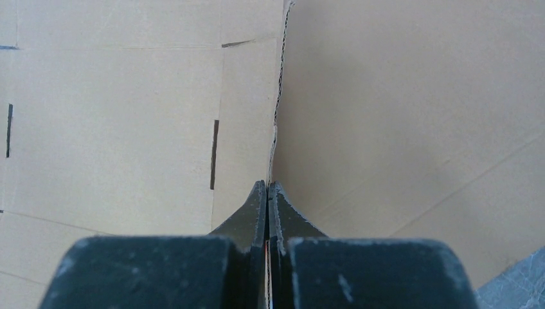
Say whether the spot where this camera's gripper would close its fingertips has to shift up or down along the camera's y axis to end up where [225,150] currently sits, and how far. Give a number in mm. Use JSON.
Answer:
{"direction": "up", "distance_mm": 21}

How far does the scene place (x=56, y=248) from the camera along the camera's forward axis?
10.88 inches

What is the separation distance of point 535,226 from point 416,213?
0.256 ft

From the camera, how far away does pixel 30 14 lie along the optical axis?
30.0 cm

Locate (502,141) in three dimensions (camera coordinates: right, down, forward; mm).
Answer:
(179, -10, 213)

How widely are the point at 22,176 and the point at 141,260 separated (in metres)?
0.36

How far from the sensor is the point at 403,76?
24.2 cm

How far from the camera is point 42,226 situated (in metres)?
0.28

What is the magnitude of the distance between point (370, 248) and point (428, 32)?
0.913 ft

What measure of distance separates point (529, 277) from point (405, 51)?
0.20 m

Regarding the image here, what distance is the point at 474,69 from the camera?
23.1cm

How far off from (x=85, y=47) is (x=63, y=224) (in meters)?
0.18

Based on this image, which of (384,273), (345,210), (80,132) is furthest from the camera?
(80,132)

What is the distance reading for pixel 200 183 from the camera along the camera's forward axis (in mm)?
250

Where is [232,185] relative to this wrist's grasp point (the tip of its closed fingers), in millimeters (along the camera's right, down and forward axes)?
(-32, 9, 94)

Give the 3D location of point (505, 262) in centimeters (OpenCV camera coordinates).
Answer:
(16.6, 7.6, 19.5)

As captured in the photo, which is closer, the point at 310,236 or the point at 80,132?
the point at 310,236

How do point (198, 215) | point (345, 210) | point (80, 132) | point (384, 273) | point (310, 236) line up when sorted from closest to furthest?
point (384, 273) → point (310, 236) → point (345, 210) → point (198, 215) → point (80, 132)

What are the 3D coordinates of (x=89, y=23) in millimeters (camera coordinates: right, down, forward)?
(-187, -136, 284)

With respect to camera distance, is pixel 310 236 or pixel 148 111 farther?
pixel 148 111

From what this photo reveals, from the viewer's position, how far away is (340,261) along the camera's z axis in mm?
32

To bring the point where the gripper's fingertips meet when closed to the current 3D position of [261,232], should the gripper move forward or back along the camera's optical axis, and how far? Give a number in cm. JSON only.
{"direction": "back", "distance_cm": 6.7}

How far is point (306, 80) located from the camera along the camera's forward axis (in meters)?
0.26

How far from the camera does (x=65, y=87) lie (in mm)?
285

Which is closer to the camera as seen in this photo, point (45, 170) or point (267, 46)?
point (267, 46)

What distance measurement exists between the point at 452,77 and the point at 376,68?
0.06 metres

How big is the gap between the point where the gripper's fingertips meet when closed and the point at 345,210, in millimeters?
101
